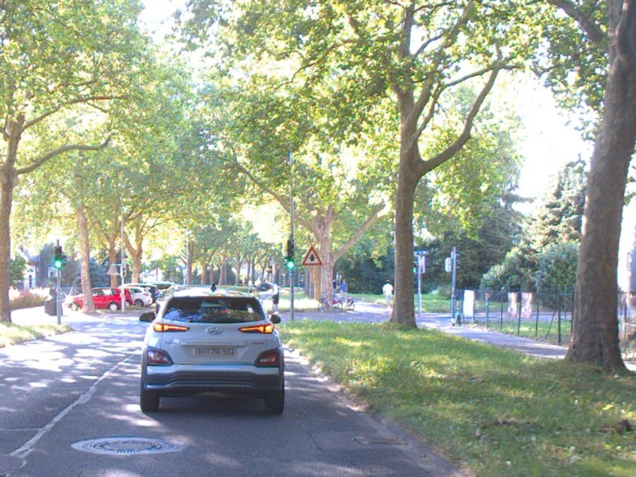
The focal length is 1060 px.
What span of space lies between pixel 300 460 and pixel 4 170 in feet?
112

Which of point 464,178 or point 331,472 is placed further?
point 464,178

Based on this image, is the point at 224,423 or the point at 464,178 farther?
the point at 464,178

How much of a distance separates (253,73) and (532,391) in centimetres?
2372

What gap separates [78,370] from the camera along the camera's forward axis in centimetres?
1949

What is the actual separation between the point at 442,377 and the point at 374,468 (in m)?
6.63

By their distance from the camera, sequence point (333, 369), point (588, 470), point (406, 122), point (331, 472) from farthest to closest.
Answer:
point (406, 122) → point (333, 369) → point (331, 472) → point (588, 470)

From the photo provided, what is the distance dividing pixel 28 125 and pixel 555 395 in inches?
1251

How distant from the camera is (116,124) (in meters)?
39.2

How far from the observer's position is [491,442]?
988 centimetres

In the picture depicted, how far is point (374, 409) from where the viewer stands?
13.2m

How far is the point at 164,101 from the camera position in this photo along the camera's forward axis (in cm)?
3966

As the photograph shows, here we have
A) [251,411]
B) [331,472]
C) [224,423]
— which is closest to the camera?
[331,472]

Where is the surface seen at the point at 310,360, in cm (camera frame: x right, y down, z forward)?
(-15, 238, 2183)

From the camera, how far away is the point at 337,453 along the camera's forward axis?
10359 millimetres

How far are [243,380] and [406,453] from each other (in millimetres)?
3031

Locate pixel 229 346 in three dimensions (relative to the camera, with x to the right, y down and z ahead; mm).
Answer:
(-1061, 1228, 12687)

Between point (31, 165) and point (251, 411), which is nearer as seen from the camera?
point (251, 411)

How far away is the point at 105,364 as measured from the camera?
21351 millimetres

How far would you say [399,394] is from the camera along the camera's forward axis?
14052mm

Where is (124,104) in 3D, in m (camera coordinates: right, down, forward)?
(-7.79, -5.16, 42.69)

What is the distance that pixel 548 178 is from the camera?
7881 centimetres

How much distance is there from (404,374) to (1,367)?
326 inches
